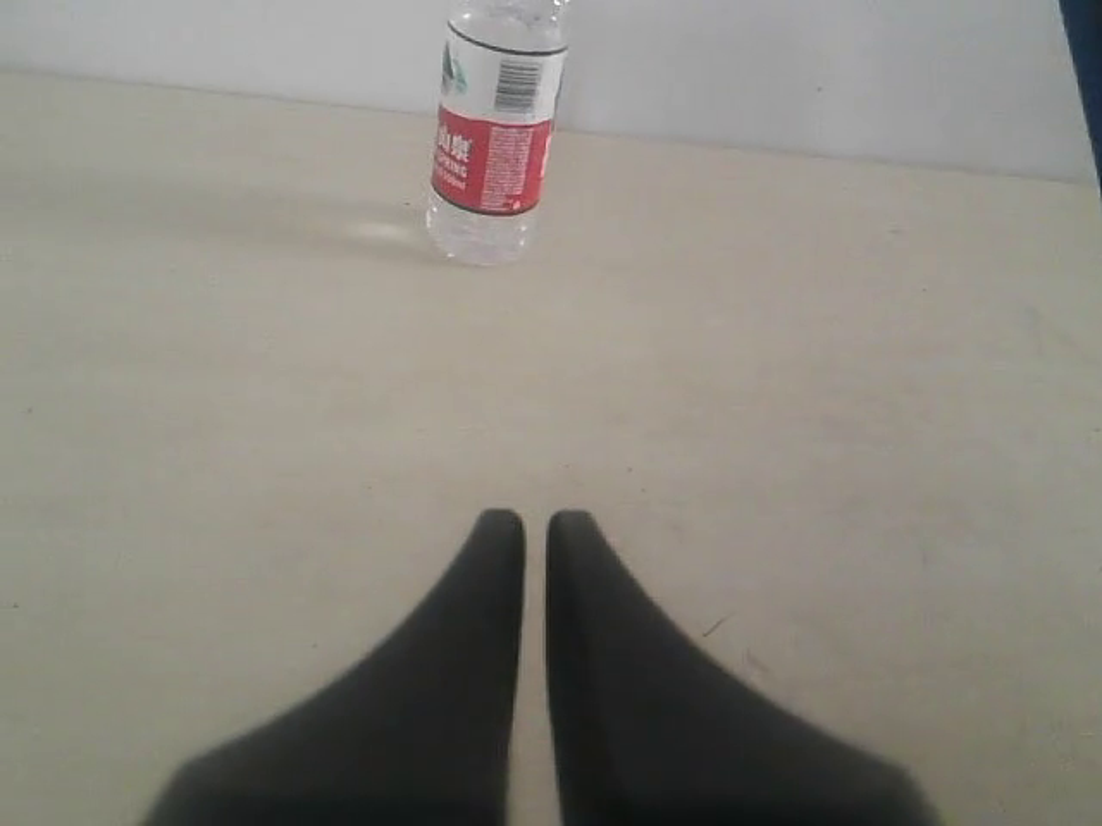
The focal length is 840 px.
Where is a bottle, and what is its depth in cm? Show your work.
Pixel: (507, 43)
Endpoints: (440, 124), (549, 135)
Size in the image = √((549 - 440)² + (135 - 124)²) = 110 px
Physical size ≈ 5.9 cm
Depth = focal length × physical size / size in the image = 840 × 5.9 / 110 = 45.1 cm
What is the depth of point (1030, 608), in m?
0.348
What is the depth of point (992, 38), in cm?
68.2
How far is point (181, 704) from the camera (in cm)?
26.2
